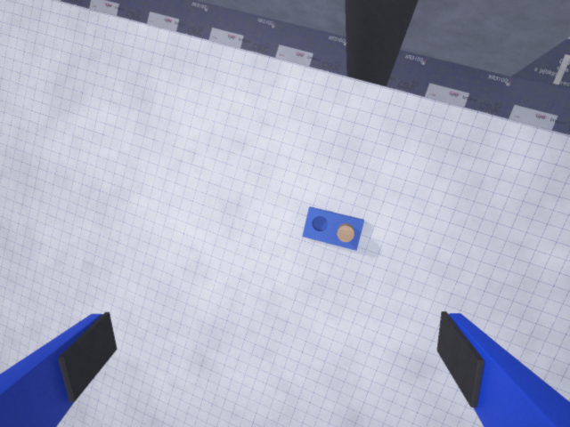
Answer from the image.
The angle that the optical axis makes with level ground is 78°.
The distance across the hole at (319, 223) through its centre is 1.7 cm.
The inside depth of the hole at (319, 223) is 1.1 cm.
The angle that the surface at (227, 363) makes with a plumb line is 90°.
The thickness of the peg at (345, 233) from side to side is 1.7 cm.
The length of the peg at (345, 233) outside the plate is 2.2 cm.
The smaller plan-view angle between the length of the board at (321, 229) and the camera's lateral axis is 13°.
